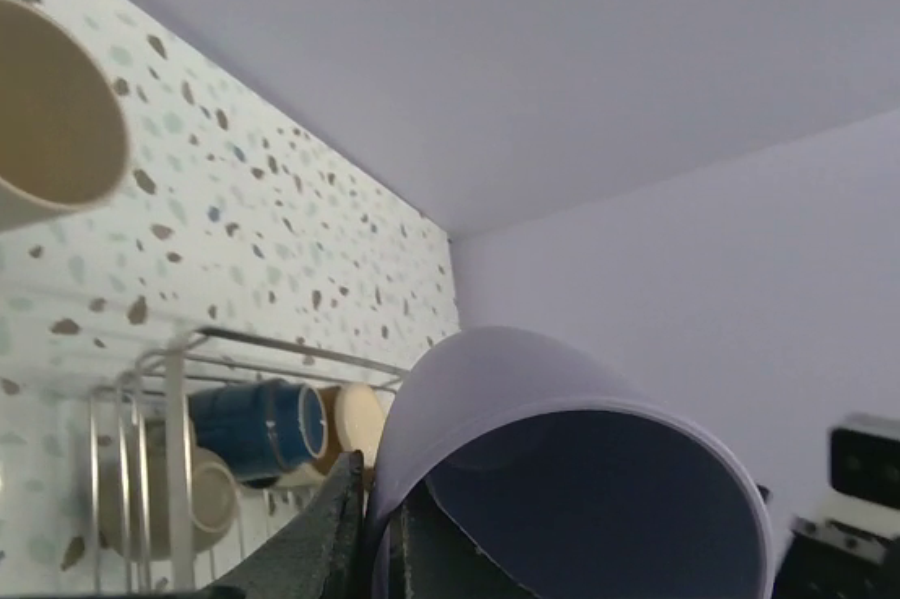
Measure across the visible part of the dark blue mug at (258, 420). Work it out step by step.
Physical size ≈ 6.0 cm
Opposite edges: (252, 383), (267, 476)
Apparent size = √((267 - 252)² + (476 - 383)²) = 94 px
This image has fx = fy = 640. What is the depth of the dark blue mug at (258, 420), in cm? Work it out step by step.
Depth = focal length · physical size / apparent size = 640 · 6.0 / 94 = 40.9 cm
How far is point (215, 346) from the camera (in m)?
0.50
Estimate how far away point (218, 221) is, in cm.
53.3
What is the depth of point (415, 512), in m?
0.10
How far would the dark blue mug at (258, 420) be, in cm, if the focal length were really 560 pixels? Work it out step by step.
Depth = focal length · physical size / apparent size = 560 · 6.0 / 94 = 35.7 cm
